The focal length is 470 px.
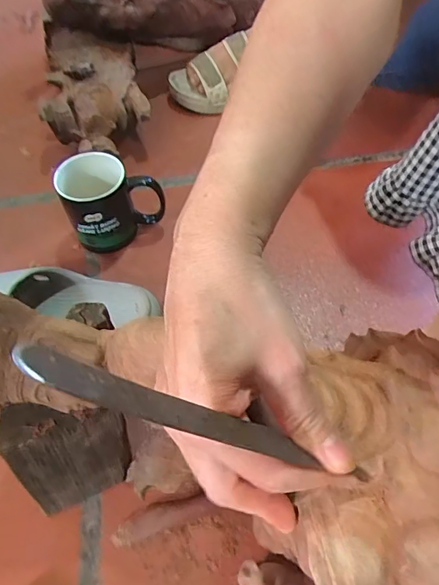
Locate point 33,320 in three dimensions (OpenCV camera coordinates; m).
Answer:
(-0.127, 0.019, 0.317)

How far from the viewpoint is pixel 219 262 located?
7.97 inches

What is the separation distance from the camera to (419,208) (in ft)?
1.178

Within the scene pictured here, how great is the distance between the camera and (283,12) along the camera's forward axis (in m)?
0.228

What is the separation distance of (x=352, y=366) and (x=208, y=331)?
4.96 inches

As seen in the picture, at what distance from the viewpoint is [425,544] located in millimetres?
217

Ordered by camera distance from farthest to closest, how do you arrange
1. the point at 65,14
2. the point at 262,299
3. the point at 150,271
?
the point at 65,14 > the point at 150,271 > the point at 262,299

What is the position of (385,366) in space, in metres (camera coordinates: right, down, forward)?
(0.098, 0.043, 0.273)

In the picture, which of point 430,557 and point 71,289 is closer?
point 430,557

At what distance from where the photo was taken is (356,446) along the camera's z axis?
24.3 centimetres

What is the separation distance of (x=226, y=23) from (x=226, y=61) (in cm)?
6.6

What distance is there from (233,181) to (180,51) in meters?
0.691

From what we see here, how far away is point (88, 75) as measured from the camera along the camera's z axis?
0.627m

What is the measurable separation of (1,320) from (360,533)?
0.806ft

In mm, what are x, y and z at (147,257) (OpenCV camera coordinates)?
(-90, -44, 583)

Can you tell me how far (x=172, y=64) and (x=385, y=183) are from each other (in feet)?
1.910

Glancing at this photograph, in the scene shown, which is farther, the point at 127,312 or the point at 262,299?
the point at 127,312

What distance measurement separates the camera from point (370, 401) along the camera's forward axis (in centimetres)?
25.9

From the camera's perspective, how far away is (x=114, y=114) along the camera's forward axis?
2.063ft

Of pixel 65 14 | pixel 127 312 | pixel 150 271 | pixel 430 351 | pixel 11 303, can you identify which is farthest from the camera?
pixel 65 14

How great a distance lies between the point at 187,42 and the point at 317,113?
2.113ft

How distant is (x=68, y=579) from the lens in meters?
0.408

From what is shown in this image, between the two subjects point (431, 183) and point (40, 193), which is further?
point (40, 193)
